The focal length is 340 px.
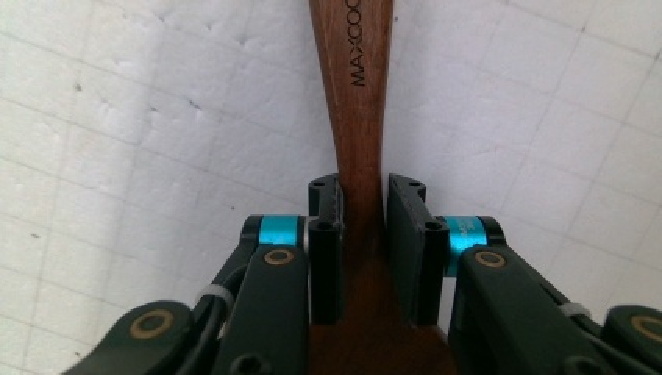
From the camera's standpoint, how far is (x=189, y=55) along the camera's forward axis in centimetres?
10.4

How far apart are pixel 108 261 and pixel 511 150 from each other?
140mm

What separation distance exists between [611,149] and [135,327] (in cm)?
13.4

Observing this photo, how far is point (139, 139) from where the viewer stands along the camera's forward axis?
4.30 inches

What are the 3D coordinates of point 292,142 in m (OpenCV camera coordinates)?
(-0.012, -0.014, 0.108)

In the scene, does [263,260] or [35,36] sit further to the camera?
[35,36]

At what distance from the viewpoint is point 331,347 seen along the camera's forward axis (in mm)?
99

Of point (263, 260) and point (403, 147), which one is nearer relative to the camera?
point (263, 260)

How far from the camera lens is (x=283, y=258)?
6.7cm

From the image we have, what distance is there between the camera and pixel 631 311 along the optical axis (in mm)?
55

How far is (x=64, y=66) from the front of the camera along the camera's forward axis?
0.347ft

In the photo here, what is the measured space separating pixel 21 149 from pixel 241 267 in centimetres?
9.8

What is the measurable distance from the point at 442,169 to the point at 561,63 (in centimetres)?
4.7

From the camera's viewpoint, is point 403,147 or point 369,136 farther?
point 403,147

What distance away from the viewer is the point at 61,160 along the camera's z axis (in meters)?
0.111

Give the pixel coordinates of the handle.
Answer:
(364, 191)

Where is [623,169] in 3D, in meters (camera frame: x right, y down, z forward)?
(0.092, -0.006, 0.106)

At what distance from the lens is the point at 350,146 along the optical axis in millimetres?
85
